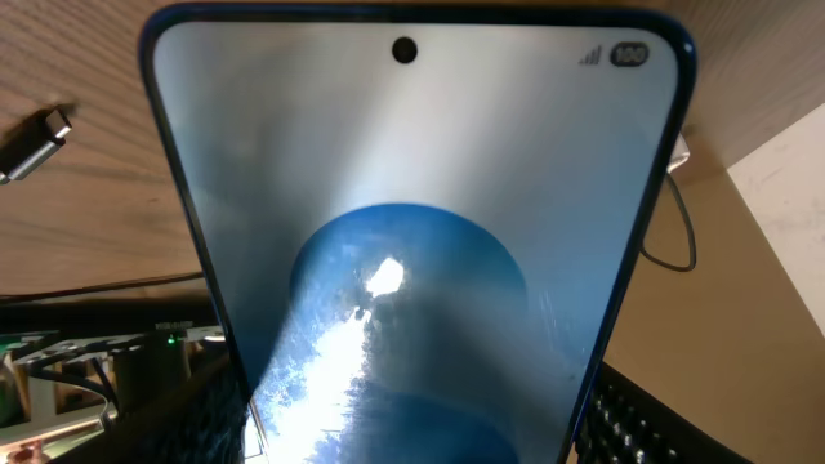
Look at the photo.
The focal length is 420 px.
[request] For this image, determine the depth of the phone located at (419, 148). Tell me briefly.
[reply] Roughly 7 cm.
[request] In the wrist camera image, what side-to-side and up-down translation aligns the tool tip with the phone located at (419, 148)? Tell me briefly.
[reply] Roughly 0 cm to the right and 5 cm up.
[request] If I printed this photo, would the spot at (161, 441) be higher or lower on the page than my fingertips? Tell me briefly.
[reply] The spot at (161, 441) is lower in the photo.
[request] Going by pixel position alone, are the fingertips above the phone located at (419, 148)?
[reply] No.
